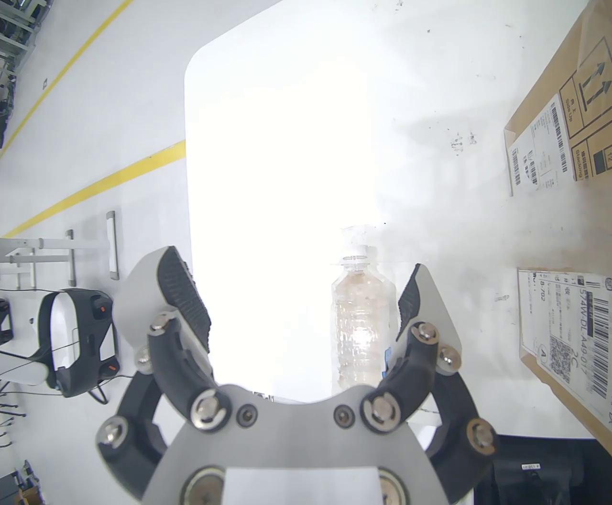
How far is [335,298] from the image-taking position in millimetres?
294

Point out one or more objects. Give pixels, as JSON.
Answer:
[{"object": "clear plastic bottle", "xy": [358, 325]}]

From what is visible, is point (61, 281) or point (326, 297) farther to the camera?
point (61, 281)

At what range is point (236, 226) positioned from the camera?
14.05 inches

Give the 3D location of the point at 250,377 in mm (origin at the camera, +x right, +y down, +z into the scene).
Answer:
(-74, 192, 353)

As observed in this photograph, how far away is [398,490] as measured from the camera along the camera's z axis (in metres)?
0.042

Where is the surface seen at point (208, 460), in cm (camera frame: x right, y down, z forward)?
(-1.9, 4.5, 4.7)

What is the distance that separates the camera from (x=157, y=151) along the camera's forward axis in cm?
133.7

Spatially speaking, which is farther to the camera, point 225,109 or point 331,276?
point 225,109

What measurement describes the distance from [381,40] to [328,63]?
0.224 feet

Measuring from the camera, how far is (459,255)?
237 mm

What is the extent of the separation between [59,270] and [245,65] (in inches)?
104.89

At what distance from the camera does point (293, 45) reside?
30.8 cm

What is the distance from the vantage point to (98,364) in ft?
4.626

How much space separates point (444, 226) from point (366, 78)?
0.202 metres

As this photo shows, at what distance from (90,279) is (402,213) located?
7.416 feet

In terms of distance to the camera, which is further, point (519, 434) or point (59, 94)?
point (59, 94)

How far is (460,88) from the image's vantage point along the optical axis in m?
0.230
